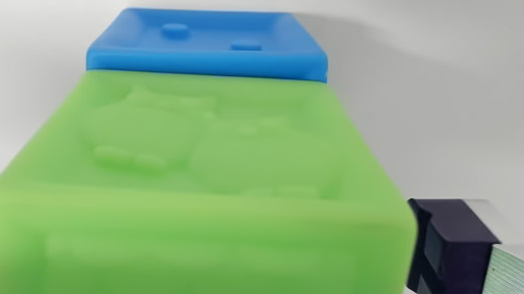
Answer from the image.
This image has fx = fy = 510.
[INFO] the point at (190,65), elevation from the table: 5.1 centimetres
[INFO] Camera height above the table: 16.0 centimetres
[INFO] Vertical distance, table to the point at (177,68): 5.1 centimetres
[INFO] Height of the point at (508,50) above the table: 0.0 centimetres
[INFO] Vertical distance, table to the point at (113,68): 5.1 centimetres
